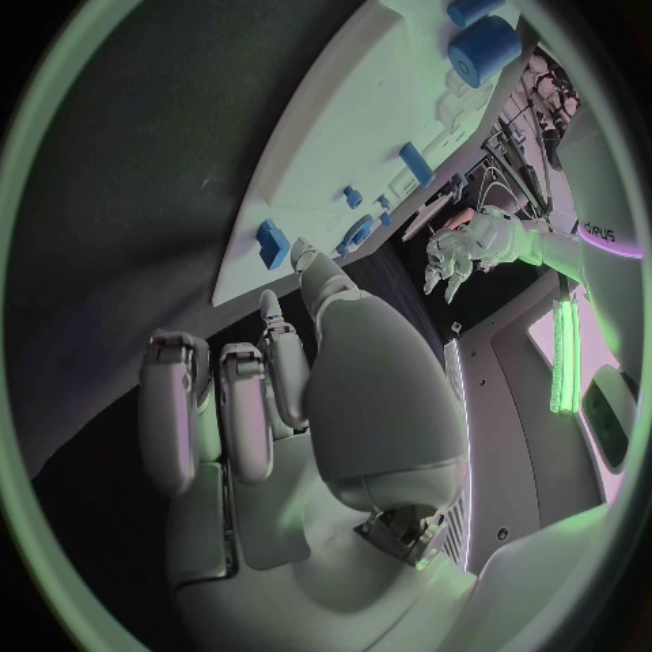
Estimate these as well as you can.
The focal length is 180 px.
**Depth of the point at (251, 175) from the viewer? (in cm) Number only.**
9.1

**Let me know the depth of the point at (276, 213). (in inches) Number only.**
5.1

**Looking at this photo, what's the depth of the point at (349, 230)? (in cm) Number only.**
29.0

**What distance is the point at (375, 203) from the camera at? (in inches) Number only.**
10.4

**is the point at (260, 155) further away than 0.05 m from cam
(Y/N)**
Y.

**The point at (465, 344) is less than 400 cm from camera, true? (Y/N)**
Y.

